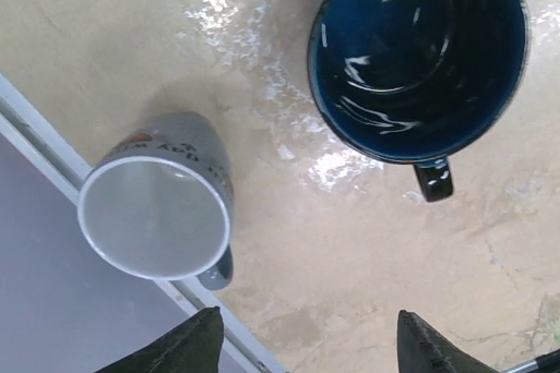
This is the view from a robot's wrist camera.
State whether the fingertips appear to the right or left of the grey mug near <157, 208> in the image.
Right.

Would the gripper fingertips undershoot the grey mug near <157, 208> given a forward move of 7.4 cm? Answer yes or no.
Yes.

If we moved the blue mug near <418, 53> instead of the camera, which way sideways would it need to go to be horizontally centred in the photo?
Left.

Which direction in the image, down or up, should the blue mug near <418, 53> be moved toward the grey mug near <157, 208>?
Down.

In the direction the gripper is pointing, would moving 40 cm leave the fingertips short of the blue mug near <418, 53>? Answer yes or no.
No.

